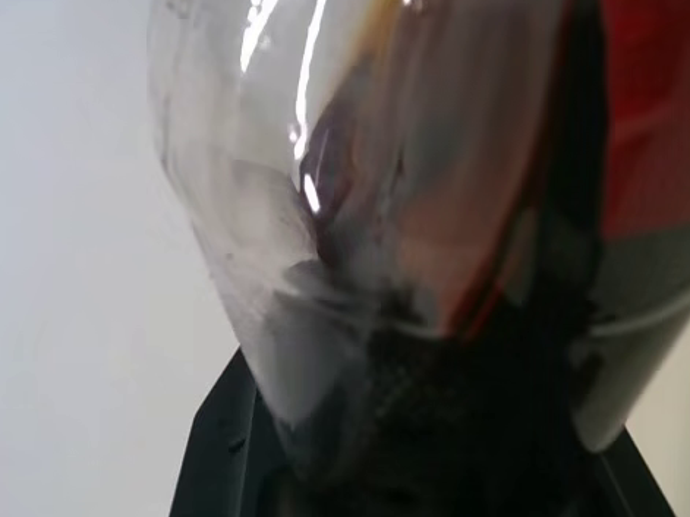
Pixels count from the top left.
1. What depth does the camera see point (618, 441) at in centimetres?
7.2cm
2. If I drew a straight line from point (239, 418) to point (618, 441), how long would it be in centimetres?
4.6cm
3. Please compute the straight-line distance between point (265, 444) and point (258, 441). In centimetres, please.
0.1cm
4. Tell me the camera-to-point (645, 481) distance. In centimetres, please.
7.0cm
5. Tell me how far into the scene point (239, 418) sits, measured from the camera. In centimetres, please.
6.8cm
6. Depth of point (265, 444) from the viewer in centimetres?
6.4cm
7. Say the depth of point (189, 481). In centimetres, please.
6.6cm
